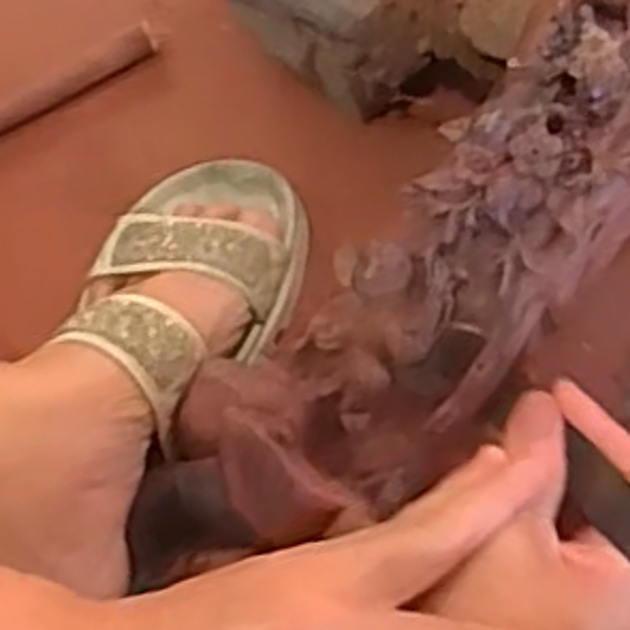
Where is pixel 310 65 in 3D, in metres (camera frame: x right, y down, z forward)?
(-0.002, -0.120, 0.565)

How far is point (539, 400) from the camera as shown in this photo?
15.85 inches

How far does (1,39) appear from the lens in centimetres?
63.4

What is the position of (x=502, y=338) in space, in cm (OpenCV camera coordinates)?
(6.5, 0.8, 40.4)

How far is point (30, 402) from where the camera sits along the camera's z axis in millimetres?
461

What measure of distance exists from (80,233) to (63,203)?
17 millimetres

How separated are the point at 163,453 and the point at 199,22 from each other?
0.792 ft

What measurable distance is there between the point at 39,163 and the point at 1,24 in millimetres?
82

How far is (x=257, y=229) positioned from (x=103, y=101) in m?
0.14

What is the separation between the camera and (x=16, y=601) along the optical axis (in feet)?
1.10

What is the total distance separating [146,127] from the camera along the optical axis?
24.31 inches

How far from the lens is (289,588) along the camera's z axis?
1.105 ft

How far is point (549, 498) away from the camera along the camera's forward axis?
1.267 ft

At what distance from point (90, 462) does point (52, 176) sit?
20.4 centimetres

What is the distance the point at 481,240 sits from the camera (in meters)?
0.44

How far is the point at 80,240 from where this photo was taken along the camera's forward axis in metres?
0.62

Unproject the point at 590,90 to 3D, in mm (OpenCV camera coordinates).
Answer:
(93, -76, 391)
